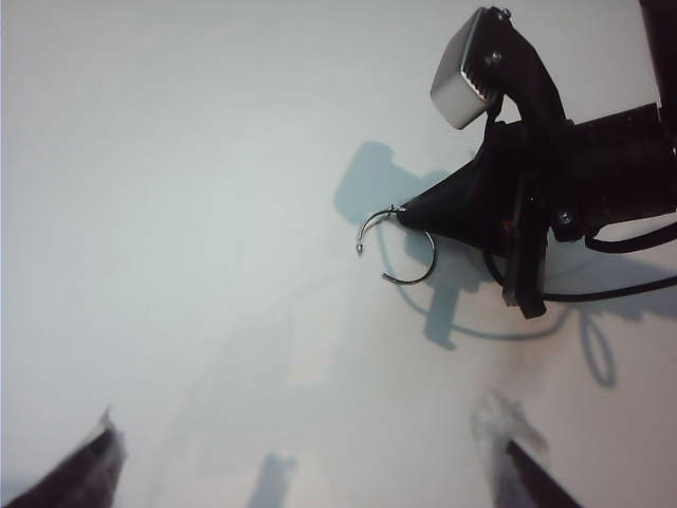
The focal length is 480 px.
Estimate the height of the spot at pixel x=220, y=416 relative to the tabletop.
Its height is 0.0 cm.
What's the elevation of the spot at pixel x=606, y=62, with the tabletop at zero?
Its height is 1.8 cm.
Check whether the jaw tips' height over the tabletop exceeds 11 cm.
Yep
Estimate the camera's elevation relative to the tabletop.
It's 25.0 cm up.
